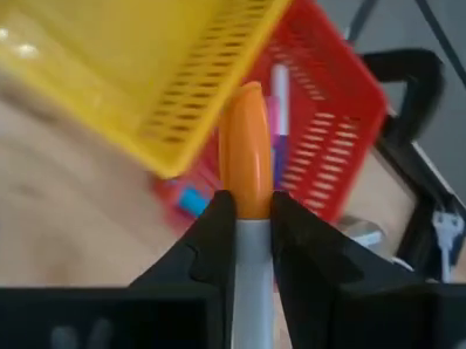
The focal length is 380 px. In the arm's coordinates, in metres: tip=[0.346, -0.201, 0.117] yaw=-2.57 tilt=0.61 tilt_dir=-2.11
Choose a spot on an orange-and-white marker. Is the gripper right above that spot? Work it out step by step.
Orange-and-white marker: at (246, 178)
Where the gripper would land: (152, 166)
Error right in the image: about -0.007 m (measured in the arm's xy plane; from this camera angle, the point appears right of the landing spot)
Error up in the image: about 0.010 m (measured in the arm's xy plane; from this camera angle, the point appears below the landing spot)
Image right, in the arm's axes = (cos(yaw), sin(yaw)) = (cos(-2.57), sin(-2.57)) = (-0.841, -0.541)
Image up, in the arm's axes = (-sin(yaw), cos(yaw)) = (0.541, -0.841)
Move = error right * image right + error up * image up = -0.007 * (-0.841, -0.541) + 0.010 * (0.541, -0.841) = (0.011, -0.005) m
Target = tip + move = (0.346, -0.201) + (0.011, -0.005) = (0.357, -0.206) m
Length of the move = sqrt(0.011^2 + (-0.005)^2) = 0.012 m
Lined up (within 0.02 m)? 0.012 < 0.02, so yes
